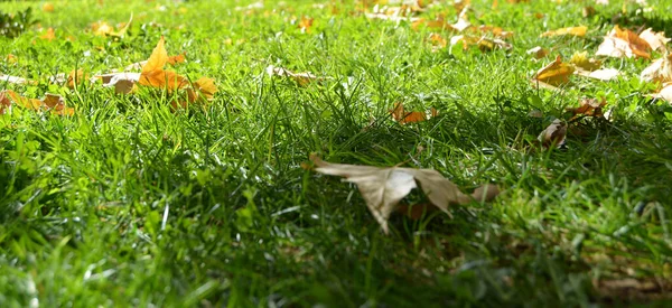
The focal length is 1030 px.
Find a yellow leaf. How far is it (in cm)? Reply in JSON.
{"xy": [623, 45], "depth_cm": 203.4}
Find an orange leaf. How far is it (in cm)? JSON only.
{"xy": [158, 72], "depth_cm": 175.3}
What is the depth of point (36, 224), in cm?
131.9
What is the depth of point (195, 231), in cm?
129.3
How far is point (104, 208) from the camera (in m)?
1.351
